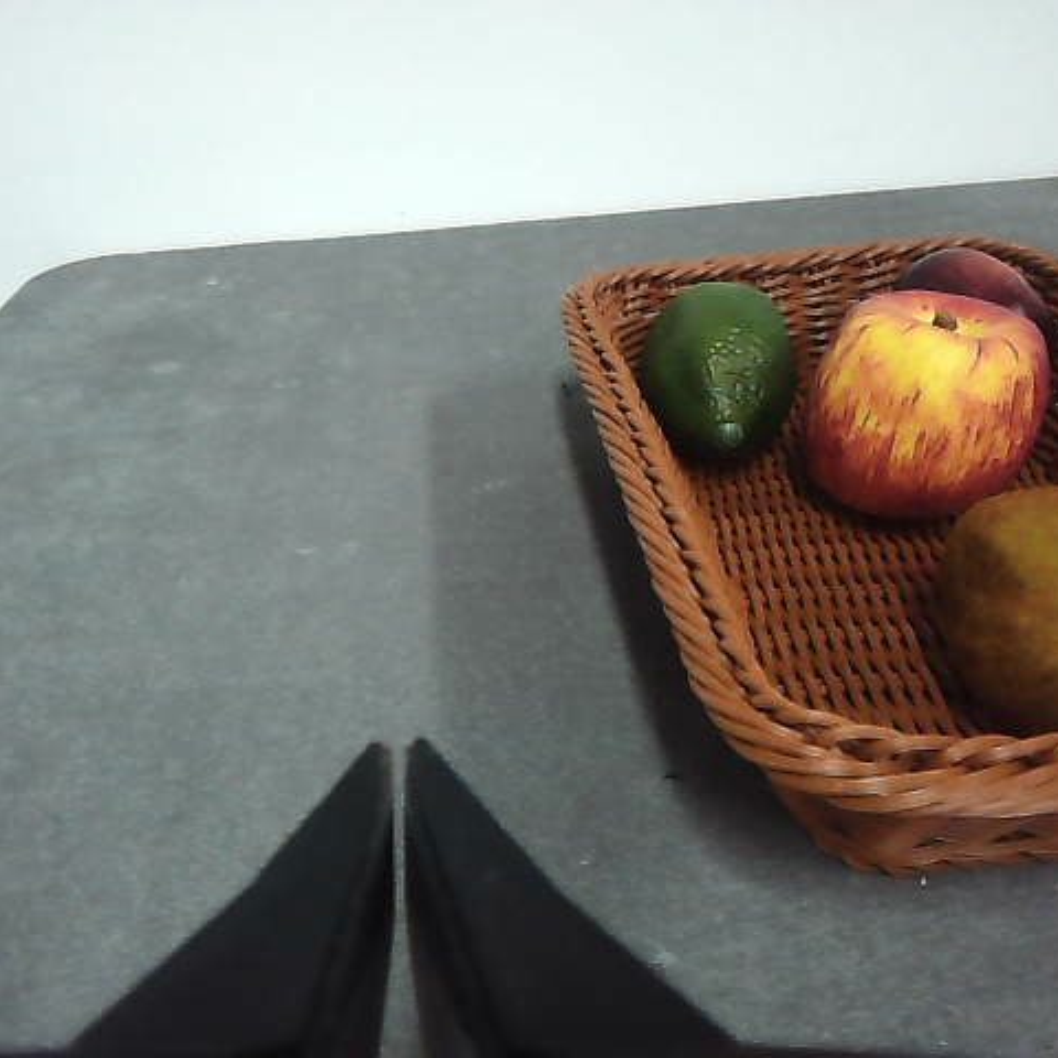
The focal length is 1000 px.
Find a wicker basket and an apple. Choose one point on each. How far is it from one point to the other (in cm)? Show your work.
Wicker basket: pixel (792, 594), depth ~ 31.4 cm
Apple: pixel (929, 391), depth ~ 30.2 cm
Difference in the image plane ~ 7.1 cm
Depth difference = 31.4 - 30.2 = 1.2 cm
Total distance = sqrt(difference in the image plane**2 + depth difference**2) = sqrt(7.1**2 + 1.2**2) = 7.2 cm
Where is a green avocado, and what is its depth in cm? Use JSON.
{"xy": [719, 362], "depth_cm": 35.5}
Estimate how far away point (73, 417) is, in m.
0.492
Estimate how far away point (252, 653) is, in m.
0.328
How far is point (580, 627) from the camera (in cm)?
32.6
